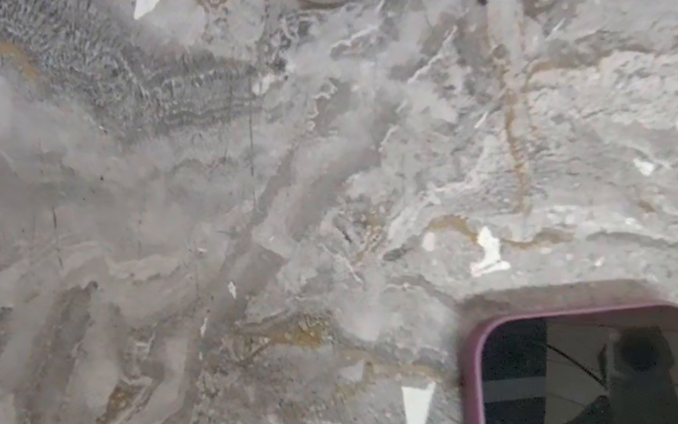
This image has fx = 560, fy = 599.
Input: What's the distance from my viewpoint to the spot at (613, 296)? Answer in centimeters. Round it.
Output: 18 cm.
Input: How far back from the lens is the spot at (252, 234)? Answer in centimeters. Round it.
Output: 15 cm.
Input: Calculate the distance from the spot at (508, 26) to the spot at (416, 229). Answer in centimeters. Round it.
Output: 7 cm.
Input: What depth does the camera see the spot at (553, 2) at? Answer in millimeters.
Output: 193 mm.
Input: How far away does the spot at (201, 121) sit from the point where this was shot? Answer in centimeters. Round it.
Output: 16 cm.
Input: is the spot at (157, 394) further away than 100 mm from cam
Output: Yes.
